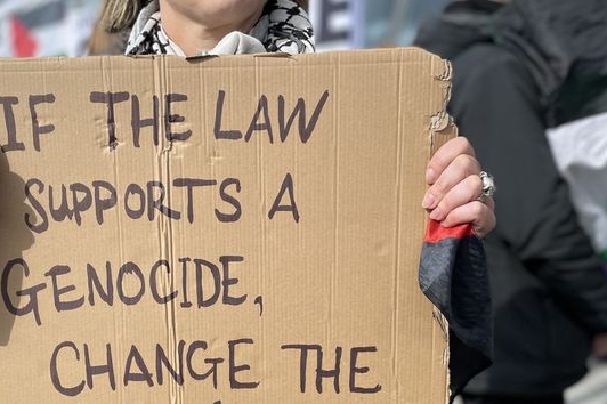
The segment joining the dark coat seen at <526, 212> and the black and white checkered scarf seen at <262, 35> has a length of 0.7 meters.
The straight-line distance between the cardboard sign seen at <210, 341> and the spot at <555, 364> is 1.0 meters.
Between the dark coat seen at <526, 212> and the spot at <126, 153>, the one more in the foreground is the spot at <126, 153>.
From where the picture was taken, the cardboard sign seen at <210, 341> is about 1.5 meters away.
From the lens, the black and white checkered scarf seen at <262, 35> is about 1.7 meters away.
